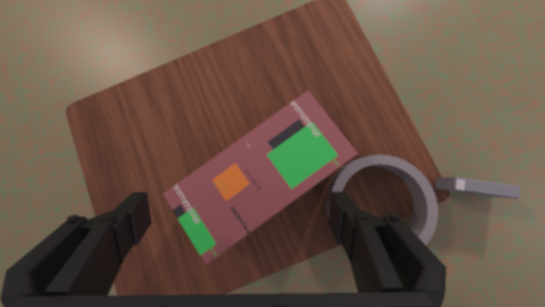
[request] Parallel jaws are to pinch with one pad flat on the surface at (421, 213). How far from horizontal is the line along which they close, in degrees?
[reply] 1°
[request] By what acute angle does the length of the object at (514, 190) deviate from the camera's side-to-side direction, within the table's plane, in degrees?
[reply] 8°
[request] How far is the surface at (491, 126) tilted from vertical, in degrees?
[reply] 90°
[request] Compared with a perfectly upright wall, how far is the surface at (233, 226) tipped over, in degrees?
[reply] 90°
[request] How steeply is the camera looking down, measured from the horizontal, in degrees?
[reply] 83°
